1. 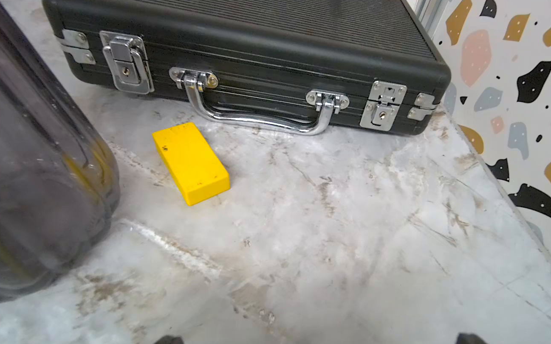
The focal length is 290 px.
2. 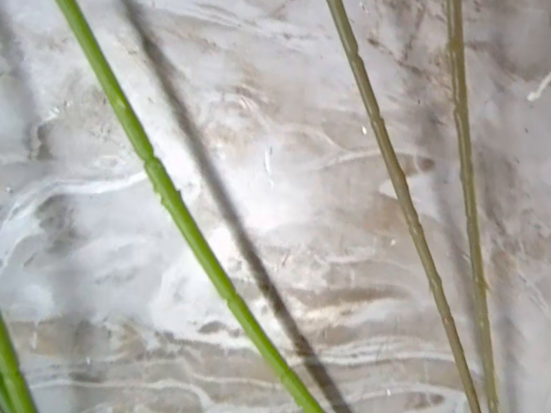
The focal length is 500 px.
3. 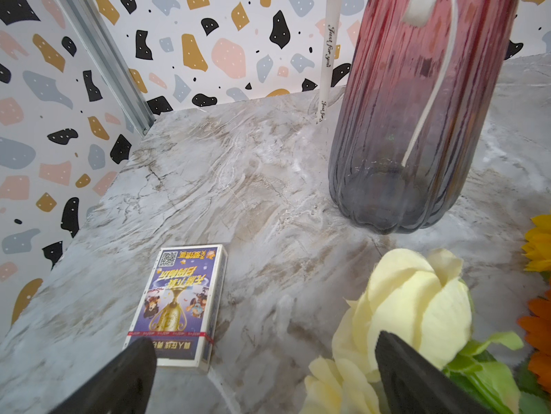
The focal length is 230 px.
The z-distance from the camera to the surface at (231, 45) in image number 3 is 0.38 m.
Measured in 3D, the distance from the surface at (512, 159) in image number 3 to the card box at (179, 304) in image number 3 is 0.33 m.
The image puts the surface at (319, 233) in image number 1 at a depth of 0.19 m.
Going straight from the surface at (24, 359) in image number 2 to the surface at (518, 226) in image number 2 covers 0.19 m.
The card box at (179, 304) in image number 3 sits 0.17 m from the camera.
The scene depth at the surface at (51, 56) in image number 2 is 0.19 m.
